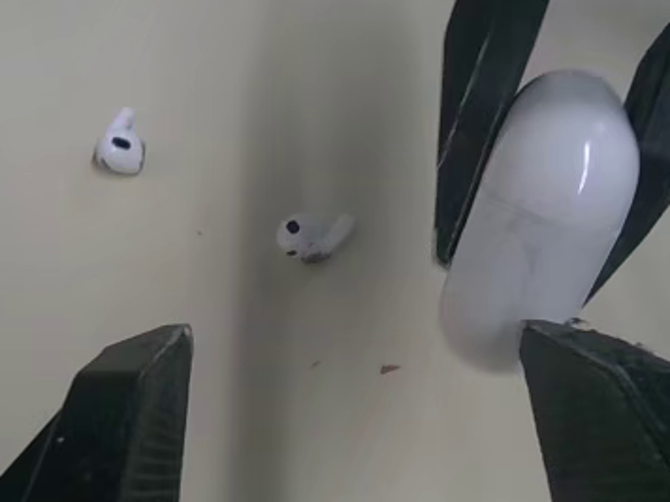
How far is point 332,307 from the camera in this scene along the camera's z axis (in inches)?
8.77

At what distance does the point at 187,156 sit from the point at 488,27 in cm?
16.3

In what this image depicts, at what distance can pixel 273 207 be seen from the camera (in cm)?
24.7

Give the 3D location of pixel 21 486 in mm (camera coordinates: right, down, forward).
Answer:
(-28, 21, 64)

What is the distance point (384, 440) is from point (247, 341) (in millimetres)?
48

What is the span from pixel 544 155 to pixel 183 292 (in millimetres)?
146

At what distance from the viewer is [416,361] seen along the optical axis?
213 millimetres

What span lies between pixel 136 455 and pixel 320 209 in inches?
7.26

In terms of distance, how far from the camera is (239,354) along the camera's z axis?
8.21 inches

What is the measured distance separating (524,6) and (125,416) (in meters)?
0.085

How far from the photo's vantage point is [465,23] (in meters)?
0.118

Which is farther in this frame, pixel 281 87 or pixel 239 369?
pixel 281 87

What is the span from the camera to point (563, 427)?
8.7 cm

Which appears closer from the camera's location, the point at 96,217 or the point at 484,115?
the point at 484,115

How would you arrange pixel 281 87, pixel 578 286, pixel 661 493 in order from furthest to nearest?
pixel 281 87, pixel 578 286, pixel 661 493

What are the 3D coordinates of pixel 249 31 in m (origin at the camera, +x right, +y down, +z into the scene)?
(-0.035, -0.091, 0.311)

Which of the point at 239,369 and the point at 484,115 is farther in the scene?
the point at 239,369

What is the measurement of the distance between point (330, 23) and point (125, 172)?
12.4 cm

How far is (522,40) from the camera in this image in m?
0.114

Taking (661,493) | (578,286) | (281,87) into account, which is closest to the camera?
(661,493)

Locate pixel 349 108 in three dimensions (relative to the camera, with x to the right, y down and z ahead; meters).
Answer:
(0.006, -0.054, 0.287)

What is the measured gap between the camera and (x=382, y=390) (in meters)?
0.206

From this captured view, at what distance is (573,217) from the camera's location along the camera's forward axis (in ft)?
0.309
